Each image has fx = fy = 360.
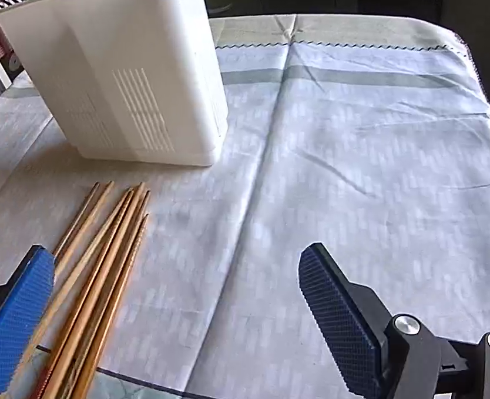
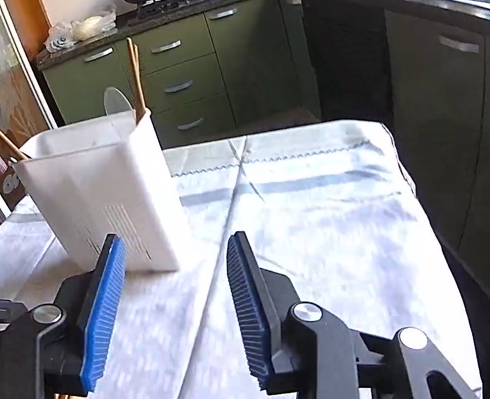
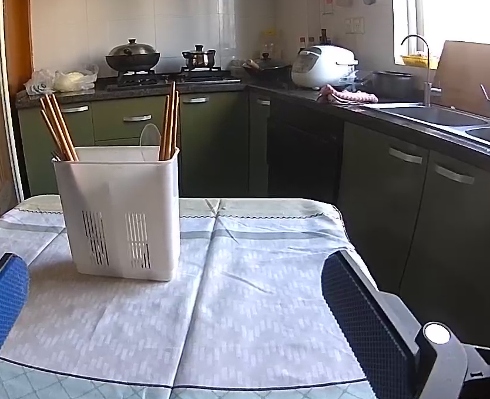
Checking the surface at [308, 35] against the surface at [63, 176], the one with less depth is the surface at [63, 176].
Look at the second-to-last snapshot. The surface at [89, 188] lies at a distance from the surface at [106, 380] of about 17 cm.
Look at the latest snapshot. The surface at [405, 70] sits 158 cm from the camera.
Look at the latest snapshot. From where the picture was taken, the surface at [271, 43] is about 238 cm away.
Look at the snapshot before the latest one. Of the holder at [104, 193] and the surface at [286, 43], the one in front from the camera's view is the holder at [104, 193].
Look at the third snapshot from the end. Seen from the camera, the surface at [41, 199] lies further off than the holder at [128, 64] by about 8 cm.
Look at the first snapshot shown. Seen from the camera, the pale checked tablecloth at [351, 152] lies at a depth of 27 cm.
